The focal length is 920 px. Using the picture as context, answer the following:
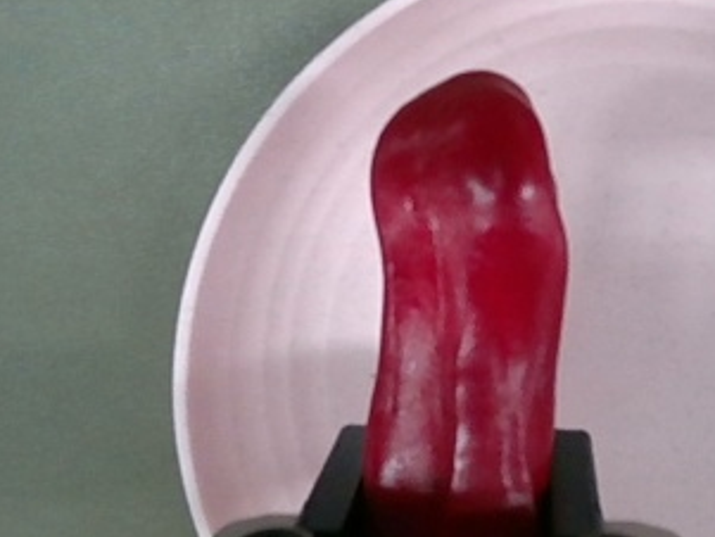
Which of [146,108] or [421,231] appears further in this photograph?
[146,108]

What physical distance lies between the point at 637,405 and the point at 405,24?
4.07 inches

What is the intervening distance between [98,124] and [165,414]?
71mm

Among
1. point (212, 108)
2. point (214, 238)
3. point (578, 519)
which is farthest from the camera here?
point (212, 108)

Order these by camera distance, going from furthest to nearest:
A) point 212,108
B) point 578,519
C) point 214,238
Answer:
point 212,108
point 214,238
point 578,519

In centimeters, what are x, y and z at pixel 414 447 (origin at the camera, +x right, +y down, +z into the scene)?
(0.9, 2.5, 13.4)

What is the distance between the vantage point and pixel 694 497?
0.707ft

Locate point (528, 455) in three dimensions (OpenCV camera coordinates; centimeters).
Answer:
(2.5, 2.6, 13.2)

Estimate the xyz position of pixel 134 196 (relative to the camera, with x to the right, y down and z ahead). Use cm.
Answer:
(-5.2, -1.8, 22.9)

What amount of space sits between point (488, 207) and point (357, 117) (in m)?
0.078

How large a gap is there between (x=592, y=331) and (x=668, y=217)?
3.2 centimetres

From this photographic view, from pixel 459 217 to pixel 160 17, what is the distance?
120mm

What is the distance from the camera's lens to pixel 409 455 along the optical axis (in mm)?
135

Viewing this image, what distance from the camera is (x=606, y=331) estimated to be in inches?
8.31

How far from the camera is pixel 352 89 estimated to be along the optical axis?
7.64 inches

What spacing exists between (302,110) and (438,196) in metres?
0.071

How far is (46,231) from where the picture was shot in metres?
0.235

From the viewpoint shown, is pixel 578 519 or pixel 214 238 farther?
pixel 214 238

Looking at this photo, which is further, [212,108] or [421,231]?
[212,108]

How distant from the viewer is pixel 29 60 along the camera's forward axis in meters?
0.227

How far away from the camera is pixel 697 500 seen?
21.5 cm

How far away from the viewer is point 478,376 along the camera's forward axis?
0.130 metres

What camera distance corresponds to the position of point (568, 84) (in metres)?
0.199
